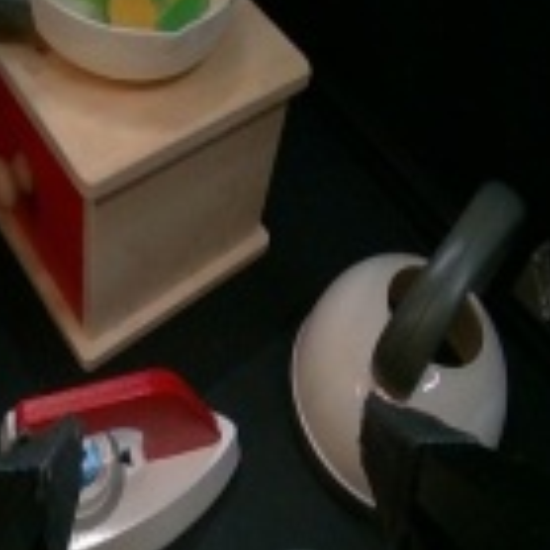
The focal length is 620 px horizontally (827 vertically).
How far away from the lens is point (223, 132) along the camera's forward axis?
1.132 ft

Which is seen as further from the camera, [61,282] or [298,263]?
[298,263]

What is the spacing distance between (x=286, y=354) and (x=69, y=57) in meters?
0.19

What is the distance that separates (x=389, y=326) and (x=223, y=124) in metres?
0.12

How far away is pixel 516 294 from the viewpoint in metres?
0.46

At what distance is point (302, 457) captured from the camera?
0.37m

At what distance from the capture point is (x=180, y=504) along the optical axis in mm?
306

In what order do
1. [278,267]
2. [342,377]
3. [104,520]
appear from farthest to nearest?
[278,267]
[342,377]
[104,520]

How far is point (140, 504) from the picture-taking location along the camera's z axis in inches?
11.64

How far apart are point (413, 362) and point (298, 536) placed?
101 millimetres

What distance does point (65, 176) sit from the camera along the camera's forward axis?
11.91 inches

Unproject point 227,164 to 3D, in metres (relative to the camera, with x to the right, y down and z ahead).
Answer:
(-0.028, -0.047, 0.365)

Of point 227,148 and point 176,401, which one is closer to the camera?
point 176,401

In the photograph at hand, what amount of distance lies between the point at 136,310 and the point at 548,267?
278mm

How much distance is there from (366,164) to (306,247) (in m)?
0.09

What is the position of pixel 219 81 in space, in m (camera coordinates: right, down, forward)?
(-0.030, -0.077, 0.342)

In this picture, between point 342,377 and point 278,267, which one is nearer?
point 342,377

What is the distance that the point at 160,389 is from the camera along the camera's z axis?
10.92 inches

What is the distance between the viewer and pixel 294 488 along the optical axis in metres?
0.36

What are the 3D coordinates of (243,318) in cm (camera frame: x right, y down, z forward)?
(-2.2, 2.2, 41.7)

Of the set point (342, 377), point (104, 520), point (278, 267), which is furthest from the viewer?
point (278, 267)

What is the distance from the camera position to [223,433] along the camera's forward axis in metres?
0.33

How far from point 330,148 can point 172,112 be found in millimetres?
239
